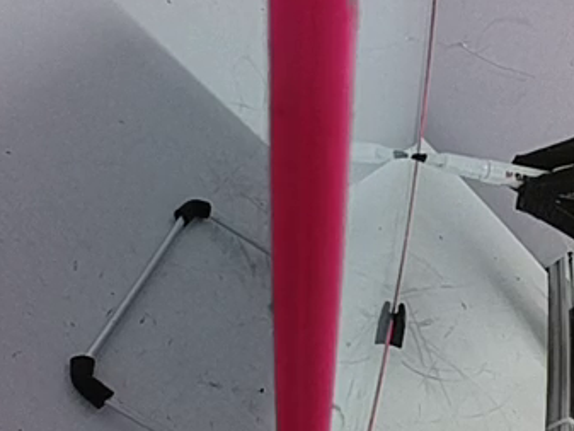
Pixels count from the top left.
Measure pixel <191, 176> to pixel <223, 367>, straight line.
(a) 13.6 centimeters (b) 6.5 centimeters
(a) 13.6 centimeters
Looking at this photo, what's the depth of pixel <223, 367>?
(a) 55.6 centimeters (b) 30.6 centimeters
(b) 30.6 centimeters
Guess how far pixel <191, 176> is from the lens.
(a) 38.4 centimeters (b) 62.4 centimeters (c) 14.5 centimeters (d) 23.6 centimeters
(a) 38.4 centimeters
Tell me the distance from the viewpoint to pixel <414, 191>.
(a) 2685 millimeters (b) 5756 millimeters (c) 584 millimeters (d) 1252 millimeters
(c) 584 millimeters
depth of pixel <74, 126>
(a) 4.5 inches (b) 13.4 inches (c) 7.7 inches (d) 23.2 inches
(b) 13.4 inches
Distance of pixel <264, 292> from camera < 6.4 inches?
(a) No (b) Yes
(a) No
